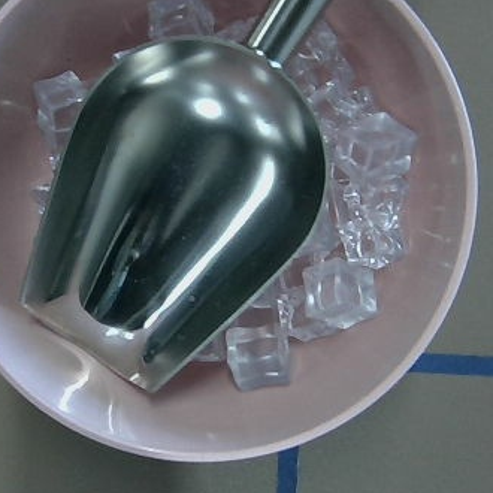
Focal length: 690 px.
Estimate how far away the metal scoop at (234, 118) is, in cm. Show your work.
True span ~ 8.3 cm
Endpoints: (111, 69), (323, 154)
Span in the image = sqrt((323 - 111)**2 + (154 - 69)**2) = 228 px
Distance = focal length * true span / span in the image = 690 * 8.3 / 228 = 25.1 cm
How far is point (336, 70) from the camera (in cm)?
28.8
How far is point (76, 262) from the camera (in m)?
0.284
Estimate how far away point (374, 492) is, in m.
0.347
